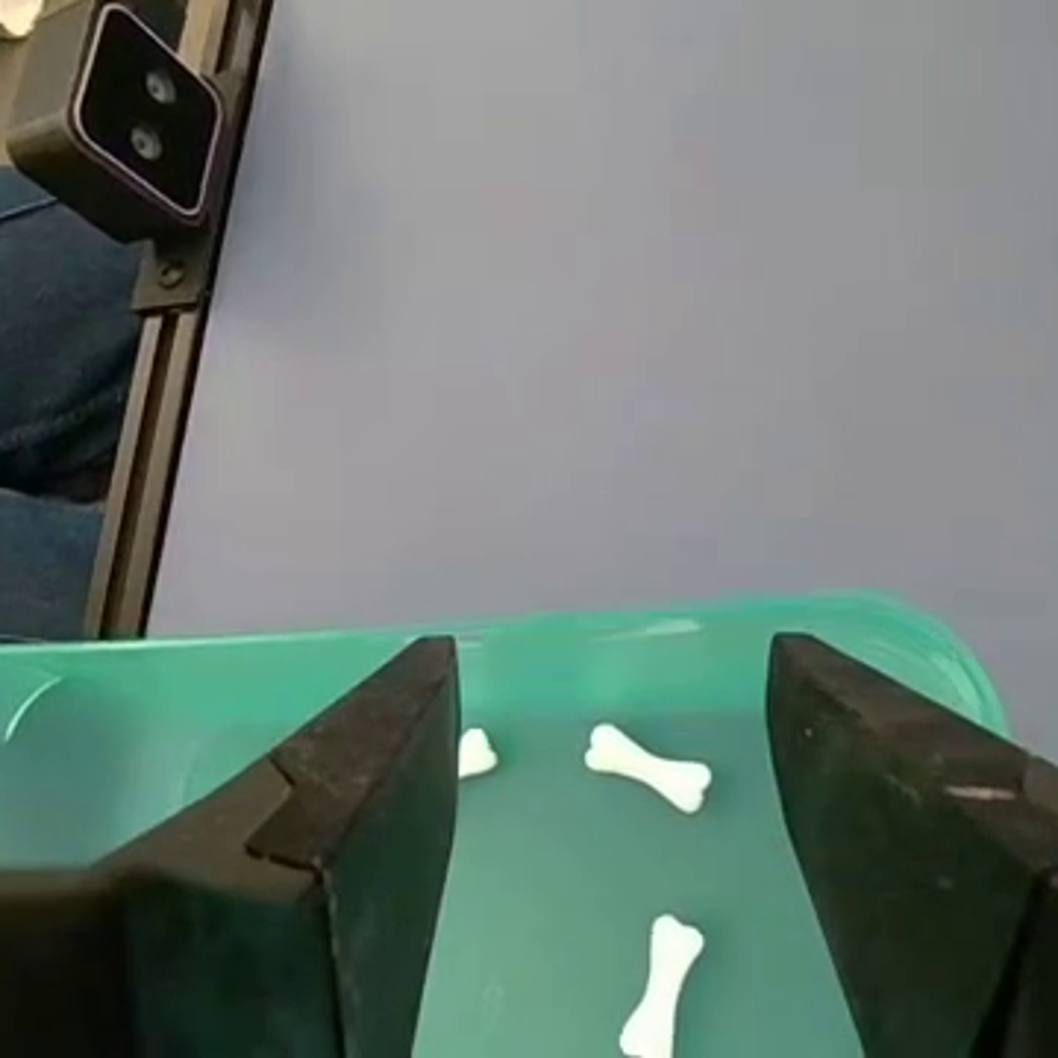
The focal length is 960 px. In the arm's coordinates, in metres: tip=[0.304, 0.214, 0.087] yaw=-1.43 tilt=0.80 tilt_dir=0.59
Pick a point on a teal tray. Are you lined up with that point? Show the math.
Teal tray: pixel (177, 733)
Spot straight below the gripper: (764, 766)
Offset right in the picture ≈ -0.133 m
Offset up in the picture ≈ 0.011 m
Picture right, in the arm's axes = (cos(yaw), sin(yaw)) = (cos(-1.43), sin(-1.43)) = (0.140, -0.990)
Picture up, in the arm's axes = (-sin(yaw), cos(yaw)) = (0.990, 0.140)
Move = offset right × picture right + offset up × picture up = -0.133 × (0.140, -0.990) + 0.011 × (0.990, 0.140) = (-0.008, 0.133) m
Goal = tip + move = (0.304, 0.214) + (-0.008, 0.133) = (0.296, 0.347) m
Length of the move = √((-0.008)² + 0.133²) = 0.133 m
Lined up (within 0.02 m)? 0.133 ≥ 0.02, so no
